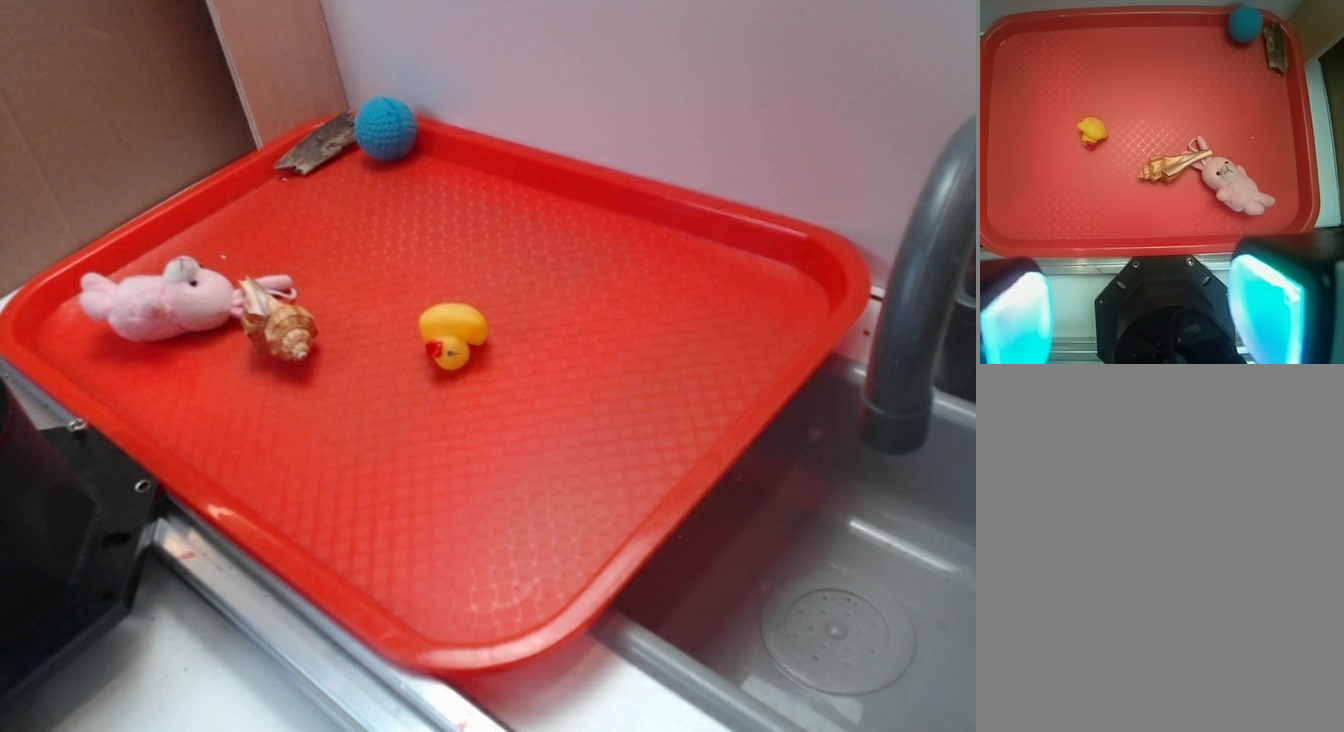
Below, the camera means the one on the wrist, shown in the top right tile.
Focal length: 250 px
### What distance separates the brown scrap at pixel [1275, 48] from the camera?
1. 28.8 centimetres 2. 13.4 centimetres
1

### I need the width of the brown scrap at pixel [1275, 48].
2.4 centimetres

### I'd like the real length of the brown scrap at pixel [1275, 48], please.
1. 18.0 centimetres 2. 5.6 centimetres 3. 32.2 centimetres 4. 10.0 centimetres
2

